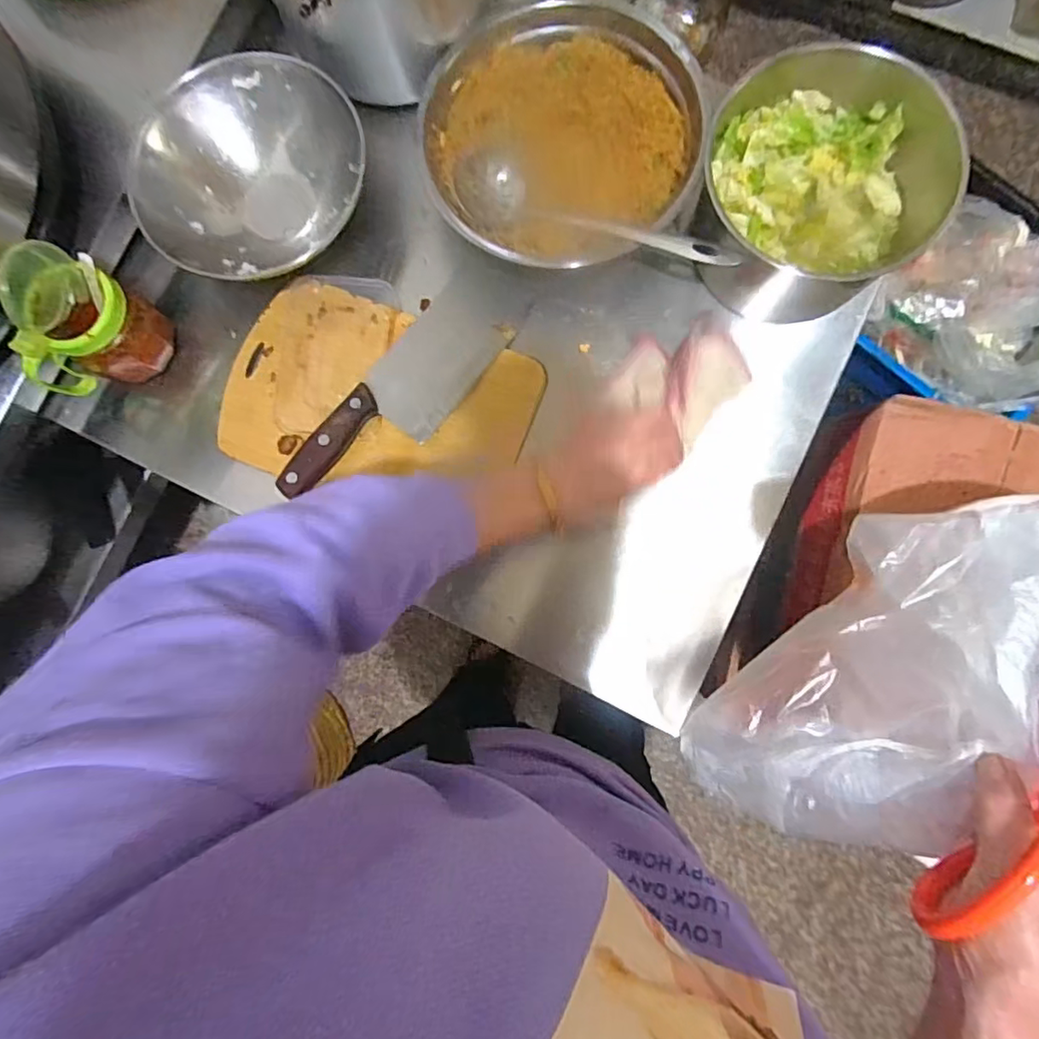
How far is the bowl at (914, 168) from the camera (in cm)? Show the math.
Edges: (818, 42), (818, 319)
True span ≈ 23.9 cm
Apparent span = 319 - 42 = 277 px
Focal length ≈ 580 px
Depth = focal length · true span / apparent span = 580 · 23.9 / 277 = 50.0 cm
